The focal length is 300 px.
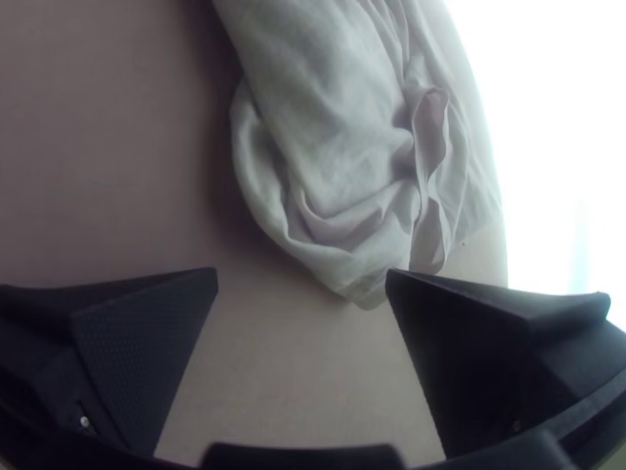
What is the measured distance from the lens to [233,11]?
0.107m

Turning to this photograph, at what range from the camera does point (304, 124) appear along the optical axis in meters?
0.128

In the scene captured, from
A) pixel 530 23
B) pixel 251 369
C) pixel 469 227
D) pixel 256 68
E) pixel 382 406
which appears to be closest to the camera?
pixel 256 68

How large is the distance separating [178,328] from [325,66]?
12.2cm

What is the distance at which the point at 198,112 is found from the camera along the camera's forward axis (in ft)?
0.410

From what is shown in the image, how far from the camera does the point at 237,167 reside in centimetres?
12.5

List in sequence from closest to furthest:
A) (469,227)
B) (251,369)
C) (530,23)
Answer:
(251,369)
(469,227)
(530,23)

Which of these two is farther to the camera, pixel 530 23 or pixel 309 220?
pixel 530 23

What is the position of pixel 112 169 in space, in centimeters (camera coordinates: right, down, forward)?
(-8.3, -2.5, 10.2)

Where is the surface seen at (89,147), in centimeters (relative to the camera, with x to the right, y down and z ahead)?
(-9.3, -3.3, 9.4)

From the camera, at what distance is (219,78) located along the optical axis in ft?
0.427

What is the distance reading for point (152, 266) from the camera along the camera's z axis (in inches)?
4.52

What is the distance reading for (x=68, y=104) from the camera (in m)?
0.085

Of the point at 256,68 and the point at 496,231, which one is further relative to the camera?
the point at 496,231

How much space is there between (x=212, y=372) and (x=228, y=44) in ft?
0.559

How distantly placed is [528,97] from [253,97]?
0.553 meters

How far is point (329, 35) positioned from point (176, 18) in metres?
0.080

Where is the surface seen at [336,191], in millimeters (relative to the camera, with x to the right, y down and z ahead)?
(12, -21, 148)

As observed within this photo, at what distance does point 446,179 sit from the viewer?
0.239 m

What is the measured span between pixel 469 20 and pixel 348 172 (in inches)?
21.48

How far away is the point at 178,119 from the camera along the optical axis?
11.9 centimetres

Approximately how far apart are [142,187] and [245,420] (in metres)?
0.134

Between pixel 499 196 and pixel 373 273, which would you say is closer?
pixel 373 273
